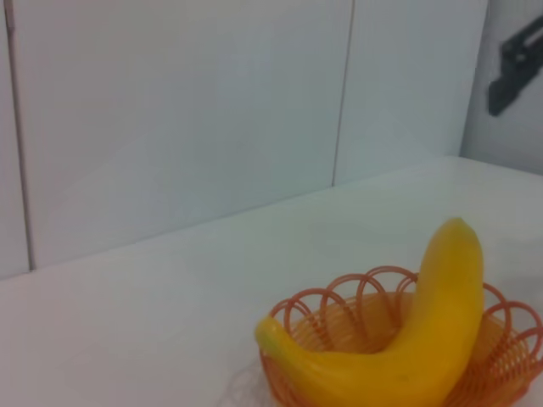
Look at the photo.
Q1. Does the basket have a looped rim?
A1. Yes, it does.

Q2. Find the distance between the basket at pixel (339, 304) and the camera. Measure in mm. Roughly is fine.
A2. 314

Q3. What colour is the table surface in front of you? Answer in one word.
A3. White

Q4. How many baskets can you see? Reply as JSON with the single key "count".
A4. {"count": 1}

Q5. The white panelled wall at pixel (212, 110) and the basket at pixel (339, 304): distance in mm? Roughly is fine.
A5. 254

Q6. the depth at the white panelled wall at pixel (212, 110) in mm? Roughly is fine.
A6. 494

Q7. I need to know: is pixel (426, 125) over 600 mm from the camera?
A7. yes

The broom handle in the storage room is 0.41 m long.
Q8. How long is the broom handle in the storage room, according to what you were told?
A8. 0.41 m

